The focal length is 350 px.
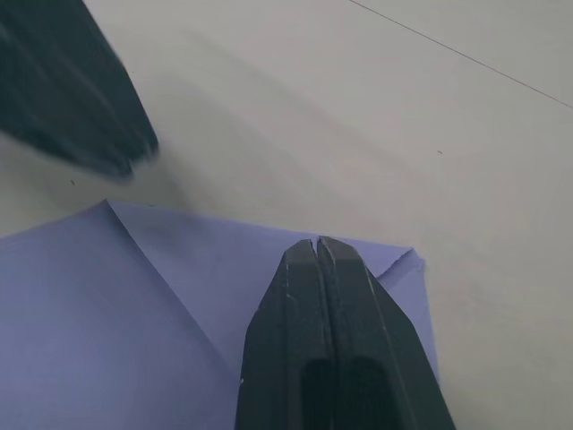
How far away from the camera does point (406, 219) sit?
115 mm

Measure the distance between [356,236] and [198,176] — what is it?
2.22 inches

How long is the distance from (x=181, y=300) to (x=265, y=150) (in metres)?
0.064

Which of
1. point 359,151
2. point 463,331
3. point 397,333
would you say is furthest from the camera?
point 359,151

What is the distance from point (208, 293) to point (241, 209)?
0.029 meters

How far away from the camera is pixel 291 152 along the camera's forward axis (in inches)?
5.29

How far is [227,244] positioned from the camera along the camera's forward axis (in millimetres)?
108

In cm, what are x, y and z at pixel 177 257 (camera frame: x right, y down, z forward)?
(-3.2, 1.3, 10.3)

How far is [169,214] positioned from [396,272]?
0.227ft

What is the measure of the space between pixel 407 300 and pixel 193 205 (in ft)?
0.225

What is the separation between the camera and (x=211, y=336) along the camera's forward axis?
3.52 inches

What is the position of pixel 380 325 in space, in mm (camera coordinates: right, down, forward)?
(17, 20, 62)

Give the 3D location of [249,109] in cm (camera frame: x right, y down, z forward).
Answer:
(-1.6, -4.4, 15.0)

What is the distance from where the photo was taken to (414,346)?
6.2cm

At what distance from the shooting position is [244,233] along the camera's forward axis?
110 millimetres

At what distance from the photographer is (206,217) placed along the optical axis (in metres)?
0.108

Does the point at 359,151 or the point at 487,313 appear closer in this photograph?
the point at 487,313

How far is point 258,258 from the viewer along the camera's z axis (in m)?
0.105

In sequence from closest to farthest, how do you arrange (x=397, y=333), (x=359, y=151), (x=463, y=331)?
1. (x=397, y=333)
2. (x=463, y=331)
3. (x=359, y=151)

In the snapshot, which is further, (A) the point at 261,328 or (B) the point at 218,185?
(B) the point at 218,185

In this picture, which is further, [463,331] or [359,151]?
[359,151]

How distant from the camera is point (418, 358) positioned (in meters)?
0.060
